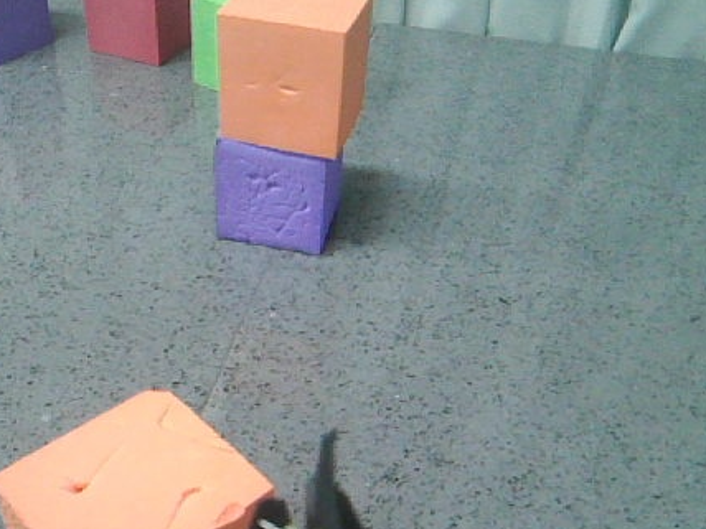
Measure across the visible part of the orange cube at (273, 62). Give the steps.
Real size ~ 7.3 cm
Edges: (220, 56), (365, 74)
Size in pixels = sqrt((365 - 220)**2 + (74 - 56)**2) = 146 px
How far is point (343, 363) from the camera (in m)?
0.375
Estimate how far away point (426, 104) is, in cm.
58.3
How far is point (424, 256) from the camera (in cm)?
44.1
